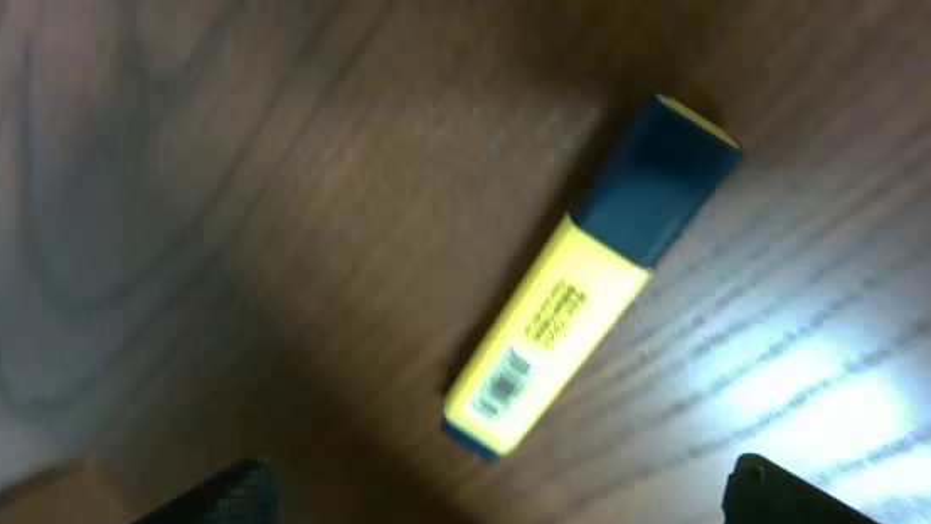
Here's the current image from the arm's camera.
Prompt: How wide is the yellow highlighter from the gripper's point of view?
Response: 1.0 in

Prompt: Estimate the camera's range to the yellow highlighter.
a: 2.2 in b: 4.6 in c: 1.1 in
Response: b

